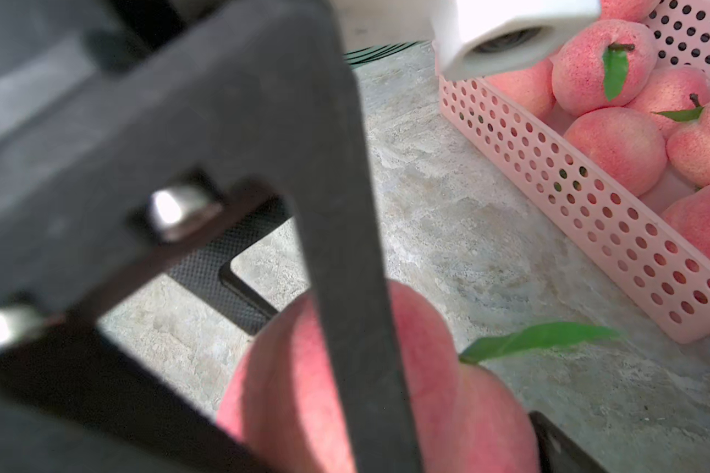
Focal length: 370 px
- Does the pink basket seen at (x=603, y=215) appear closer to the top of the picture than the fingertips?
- Yes.
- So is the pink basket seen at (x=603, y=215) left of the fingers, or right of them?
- It's right for the pink basket seen at (x=603, y=215).
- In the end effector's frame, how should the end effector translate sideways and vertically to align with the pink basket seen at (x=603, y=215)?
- Move 199 mm right and 34 mm down.
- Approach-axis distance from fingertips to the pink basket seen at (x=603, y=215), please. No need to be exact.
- About 194 mm along the axis.
